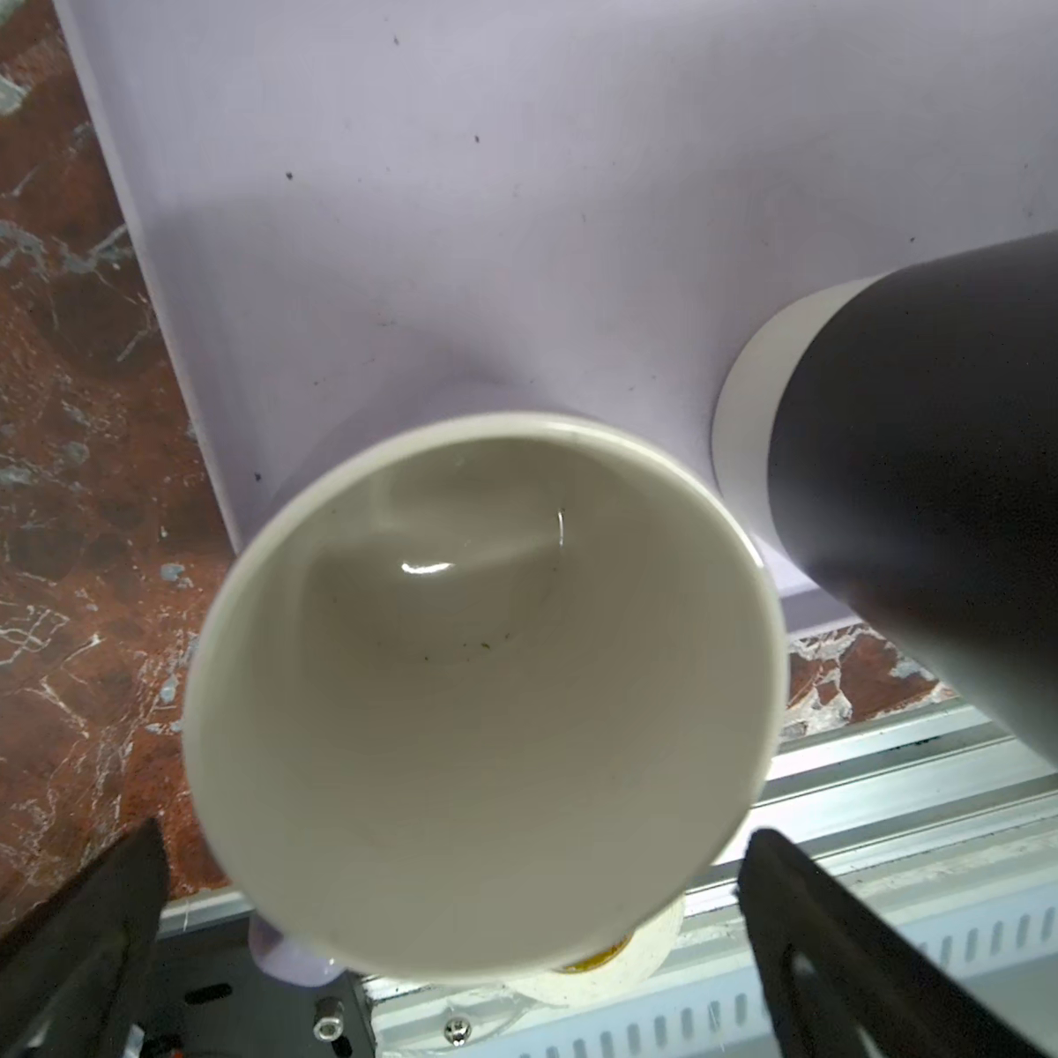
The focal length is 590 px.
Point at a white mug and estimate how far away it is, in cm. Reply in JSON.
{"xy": [450, 607], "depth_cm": 16.9}
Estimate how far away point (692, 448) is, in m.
0.167
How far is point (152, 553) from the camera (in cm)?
16.1
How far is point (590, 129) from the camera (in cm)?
14.1
